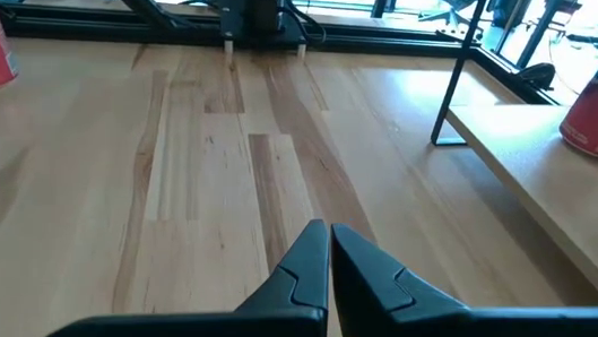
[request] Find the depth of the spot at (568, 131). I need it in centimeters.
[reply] Roughly 34.7 centimeters.
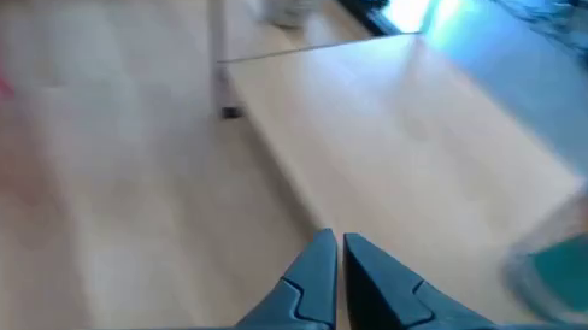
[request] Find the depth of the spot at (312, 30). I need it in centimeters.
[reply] Roughly 42.9 centimeters.
